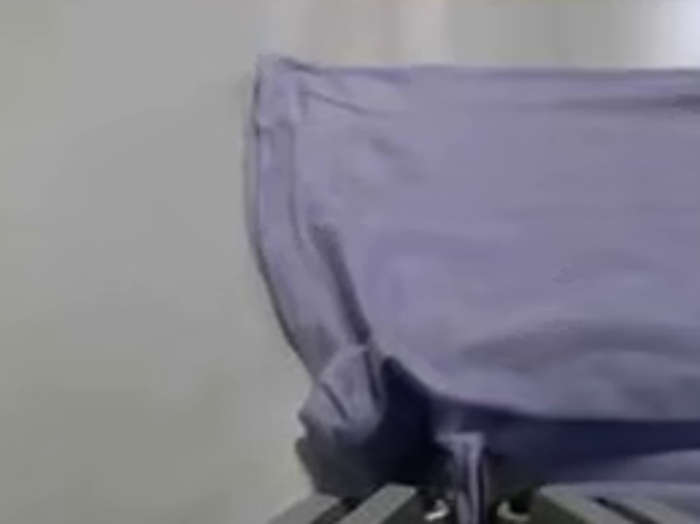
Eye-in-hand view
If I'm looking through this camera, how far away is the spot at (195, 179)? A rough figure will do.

roughly 36 cm

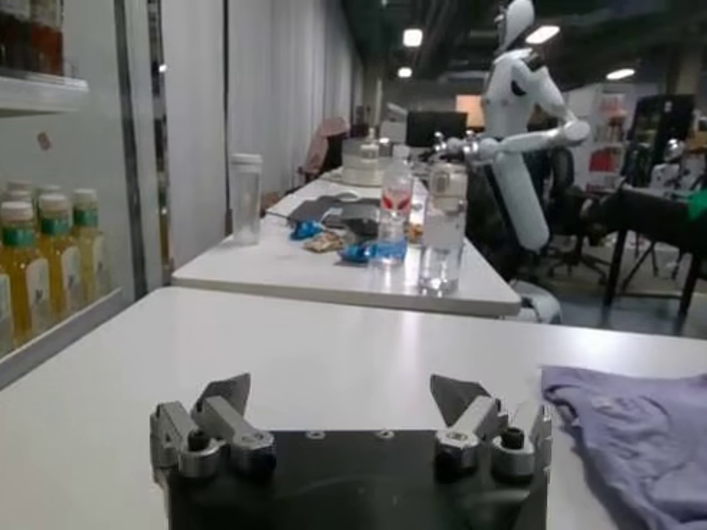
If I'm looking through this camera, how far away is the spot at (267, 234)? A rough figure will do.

roughly 116 cm

